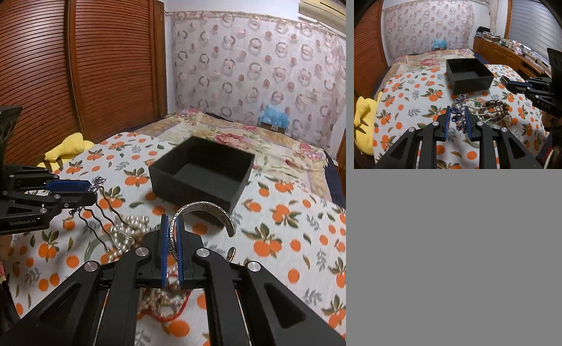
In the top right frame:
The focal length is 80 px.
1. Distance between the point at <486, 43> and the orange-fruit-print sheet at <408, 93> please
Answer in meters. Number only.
1.947
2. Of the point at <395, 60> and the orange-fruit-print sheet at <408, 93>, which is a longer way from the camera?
point at <395, 60>
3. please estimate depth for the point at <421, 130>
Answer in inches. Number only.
2.7
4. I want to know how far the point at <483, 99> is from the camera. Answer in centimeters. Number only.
23.2
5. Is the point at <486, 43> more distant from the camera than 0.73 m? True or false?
True
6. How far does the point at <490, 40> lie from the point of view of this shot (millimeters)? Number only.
1472
